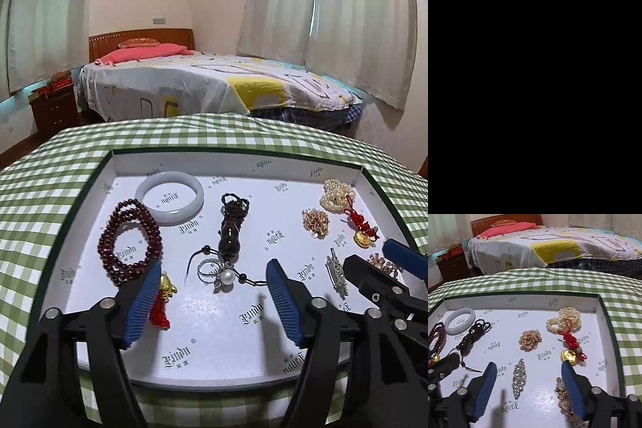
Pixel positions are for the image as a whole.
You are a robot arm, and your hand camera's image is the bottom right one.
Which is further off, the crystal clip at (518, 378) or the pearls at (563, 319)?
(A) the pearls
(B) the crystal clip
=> A
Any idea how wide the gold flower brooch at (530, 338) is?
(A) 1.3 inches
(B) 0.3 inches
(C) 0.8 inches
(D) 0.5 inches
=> A
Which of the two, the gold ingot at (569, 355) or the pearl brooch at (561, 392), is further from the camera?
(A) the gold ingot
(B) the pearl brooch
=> A
